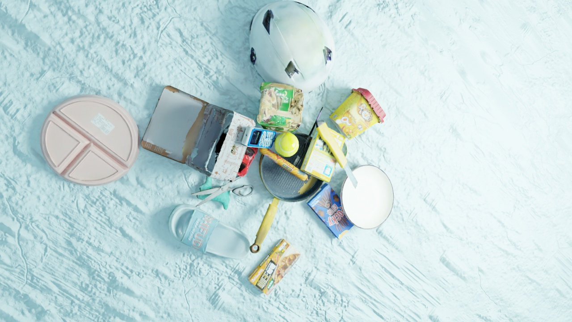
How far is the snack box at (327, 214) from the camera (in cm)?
122.5
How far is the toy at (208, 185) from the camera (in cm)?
111.4
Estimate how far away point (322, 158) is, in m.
1.130
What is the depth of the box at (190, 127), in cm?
105.7
